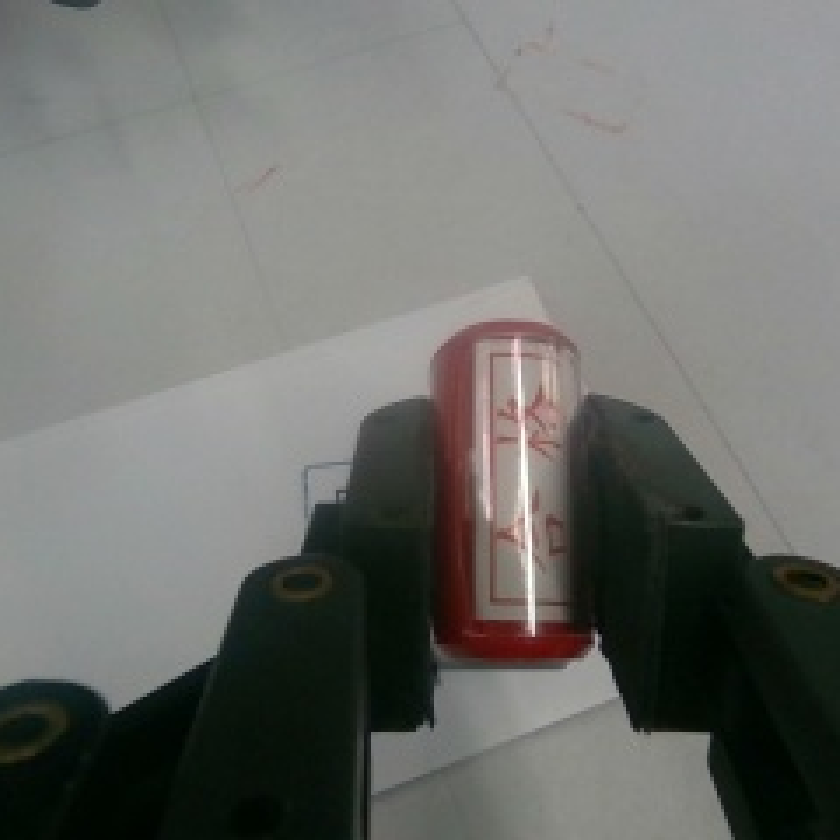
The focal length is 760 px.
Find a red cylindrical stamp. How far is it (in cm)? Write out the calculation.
Location: (505, 369)
Edge pixels: (508, 323), (513, 662)
Size in the image = sqrt((513 - 508)^2 + (662 - 323)^2) = 339 px
Physical size ≈ 4.2 cm
Depth = focal length * physical size / size in the image = 760 * 4.2 / 339 = 9.4 cm
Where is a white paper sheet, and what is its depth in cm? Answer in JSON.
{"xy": [127, 509], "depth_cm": 17.8}
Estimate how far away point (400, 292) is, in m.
0.20
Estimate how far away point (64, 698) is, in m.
0.06
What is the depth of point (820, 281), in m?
0.20
